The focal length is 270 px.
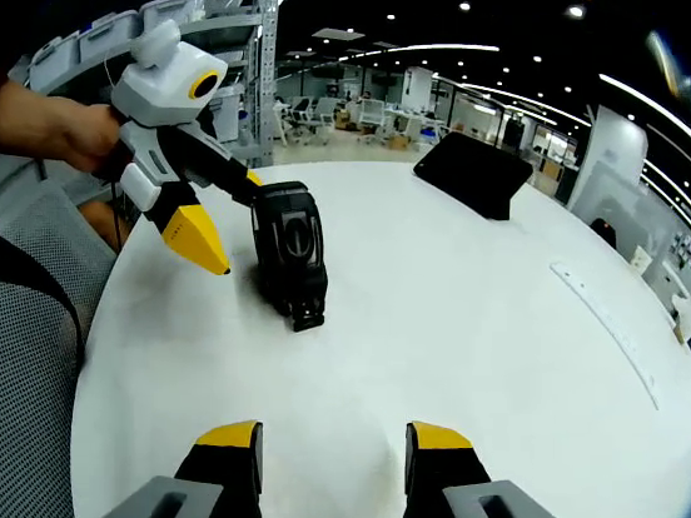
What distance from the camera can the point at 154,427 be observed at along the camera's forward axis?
0.347 ft

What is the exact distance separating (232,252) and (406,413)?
0.741 feet

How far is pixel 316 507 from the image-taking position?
3.53 inches

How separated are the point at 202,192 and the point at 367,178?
29.5 cm

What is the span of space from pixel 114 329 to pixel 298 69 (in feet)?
19.355

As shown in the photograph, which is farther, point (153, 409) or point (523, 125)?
point (523, 125)

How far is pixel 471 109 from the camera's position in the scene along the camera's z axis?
15.018 ft

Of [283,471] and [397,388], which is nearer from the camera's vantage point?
[283,471]

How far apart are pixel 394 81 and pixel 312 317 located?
6.269 metres

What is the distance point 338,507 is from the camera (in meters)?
0.091

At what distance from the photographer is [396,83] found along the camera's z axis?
4894 millimetres

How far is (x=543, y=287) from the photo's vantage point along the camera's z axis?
0.886 feet

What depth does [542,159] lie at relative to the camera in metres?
3.917

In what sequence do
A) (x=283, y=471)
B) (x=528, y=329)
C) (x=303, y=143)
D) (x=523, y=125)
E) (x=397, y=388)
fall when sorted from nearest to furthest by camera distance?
(x=283, y=471) → (x=397, y=388) → (x=528, y=329) → (x=303, y=143) → (x=523, y=125)

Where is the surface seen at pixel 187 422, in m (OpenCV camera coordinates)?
(-0.095, 0.095, 0.115)

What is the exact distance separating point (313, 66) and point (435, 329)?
5.940 metres

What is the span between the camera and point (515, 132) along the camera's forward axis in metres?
4.278

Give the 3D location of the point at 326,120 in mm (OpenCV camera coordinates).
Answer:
(-286, -2243, 3863)

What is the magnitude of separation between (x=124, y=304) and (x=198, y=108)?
0.186 meters

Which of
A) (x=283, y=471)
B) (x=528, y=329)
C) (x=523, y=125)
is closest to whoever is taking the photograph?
(x=283, y=471)

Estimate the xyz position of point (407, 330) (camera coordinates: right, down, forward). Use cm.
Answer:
(4.8, 5.5, 19.5)

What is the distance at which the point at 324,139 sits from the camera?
3769mm

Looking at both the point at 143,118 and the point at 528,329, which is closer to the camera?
the point at 143,118
